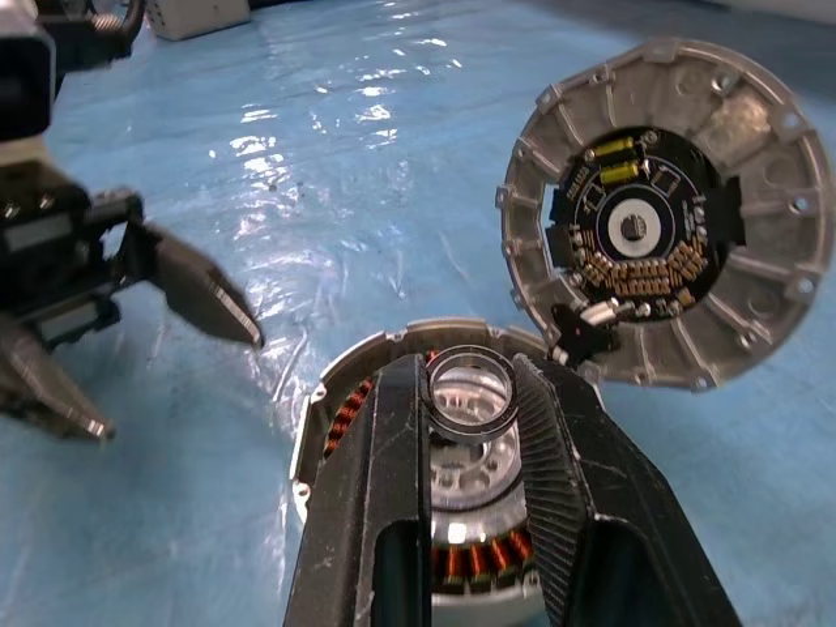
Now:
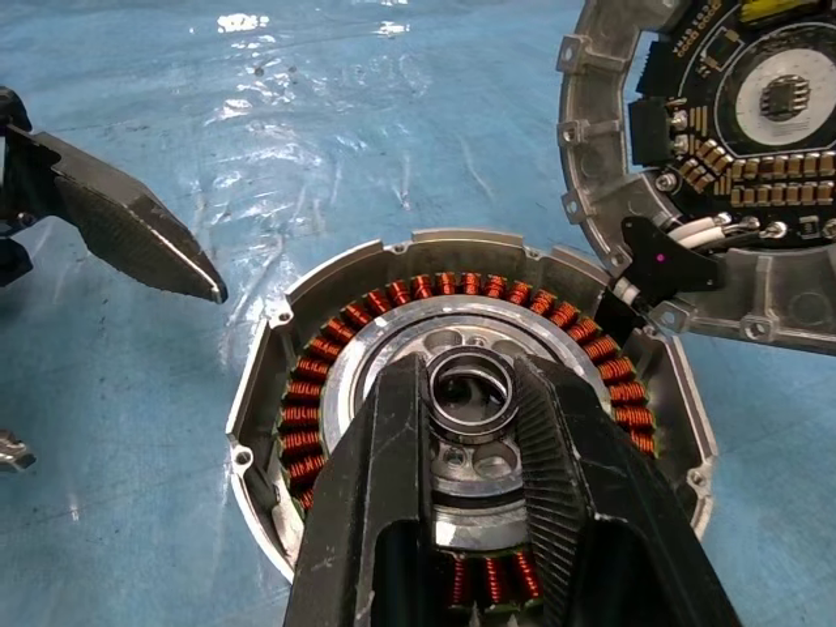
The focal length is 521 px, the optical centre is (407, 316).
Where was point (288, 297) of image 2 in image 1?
[321, 379]
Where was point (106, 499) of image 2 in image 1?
[196, 540]
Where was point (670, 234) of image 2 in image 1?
[582, 315]
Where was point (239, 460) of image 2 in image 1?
[301, 494]
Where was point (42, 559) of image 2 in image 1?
[156, 586]
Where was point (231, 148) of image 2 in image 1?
[258, 257]
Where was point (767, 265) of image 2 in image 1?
[640, 334]
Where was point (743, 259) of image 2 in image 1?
[627, 330]
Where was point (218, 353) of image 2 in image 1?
[267, 425]
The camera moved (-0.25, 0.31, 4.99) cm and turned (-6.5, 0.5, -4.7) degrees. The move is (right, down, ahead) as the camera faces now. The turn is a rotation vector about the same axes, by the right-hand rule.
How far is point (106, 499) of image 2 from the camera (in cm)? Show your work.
Match in image 1: (196, 540)
Lens distortion: small
Corrected for the turn = (196, 540) rotated by (6.5, -0.5, 4.7) degrees = (184, 456)
Parallax in x = 184 - 106 = 78 px
Pixels from centre = 184 - 407 = -223 px
Depth = (focal length * move right - pixels from centre * move ahead) / parallax = (521 * (-0.25) - (-223) * 4.99) / 78 = (-130.25 - (-1112.77)) / 78 = 982.52 / 78 = 12.6 cm
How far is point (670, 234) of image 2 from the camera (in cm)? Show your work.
Match in image 1: (582, 315)
Lens distortion: small
Corrected for the turn = (582, 315) rotated by (6.5, -0.5, 4.7) degrees = (580, 270)
Parallax in x = 580 - 670 = -90 px
Pixels from centre = 580 - 407 = 173 px
Depth = (focal length * move right - pixels from centre * move ahead) / parallax = (521 * (-0.25) - 173 * 4.99) / (-90) = (-130.25 - 863.27) / (-90) = -993.52 / (-90) = 11.0 cm
